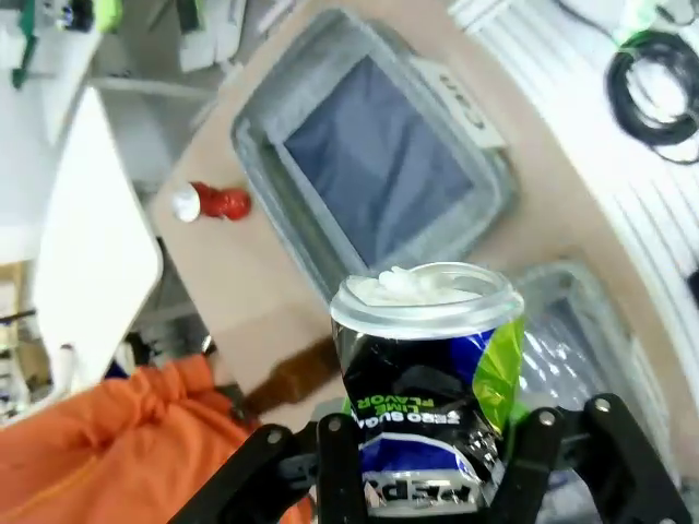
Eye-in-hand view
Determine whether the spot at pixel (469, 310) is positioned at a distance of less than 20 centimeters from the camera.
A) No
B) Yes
B) Yes
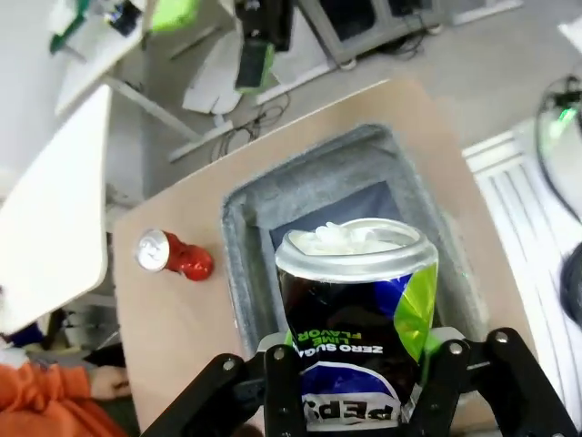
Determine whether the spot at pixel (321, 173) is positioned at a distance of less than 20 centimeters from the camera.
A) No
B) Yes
A) No
